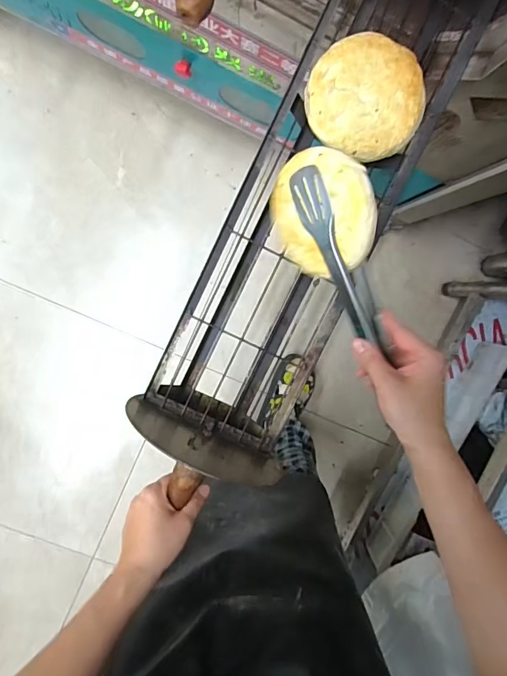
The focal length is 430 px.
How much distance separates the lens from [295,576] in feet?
1.925

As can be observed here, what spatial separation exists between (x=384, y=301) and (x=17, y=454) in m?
1.080

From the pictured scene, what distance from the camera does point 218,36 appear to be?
66.3 centimetres

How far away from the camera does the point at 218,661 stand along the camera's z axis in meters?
0.475

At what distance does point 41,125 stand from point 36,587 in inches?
48.32

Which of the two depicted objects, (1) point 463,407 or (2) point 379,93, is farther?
(1) point 463,407

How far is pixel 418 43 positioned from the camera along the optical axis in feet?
1.763

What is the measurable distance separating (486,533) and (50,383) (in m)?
1.086

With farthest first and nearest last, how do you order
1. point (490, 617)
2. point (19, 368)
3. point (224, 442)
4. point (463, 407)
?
1. point (19, 368)
2. point (463, 407)
3. point (224, 442)
4. point (490, 617)

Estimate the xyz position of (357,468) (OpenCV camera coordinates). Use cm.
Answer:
(29.9, 37.2, 124.4)

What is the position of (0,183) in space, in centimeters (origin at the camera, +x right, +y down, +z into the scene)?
(-62.5, -38.3, 107.7)

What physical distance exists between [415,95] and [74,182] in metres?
0.904

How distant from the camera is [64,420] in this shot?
116.9cm

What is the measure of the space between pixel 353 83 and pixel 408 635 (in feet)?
2.526

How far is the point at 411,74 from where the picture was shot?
0.441 metres

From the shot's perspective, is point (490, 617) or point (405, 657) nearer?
point (490, 617)

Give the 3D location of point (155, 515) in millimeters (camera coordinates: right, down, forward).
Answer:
(-105, 190, 465)

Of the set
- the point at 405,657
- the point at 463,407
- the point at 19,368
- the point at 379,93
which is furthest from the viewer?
the point at 19,368

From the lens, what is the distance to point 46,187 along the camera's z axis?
42.82 inches

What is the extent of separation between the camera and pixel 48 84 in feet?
3.481

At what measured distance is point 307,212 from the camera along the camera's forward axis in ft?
1.358

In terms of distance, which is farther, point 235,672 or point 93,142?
point 93,142

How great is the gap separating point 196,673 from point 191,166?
1.055 meters
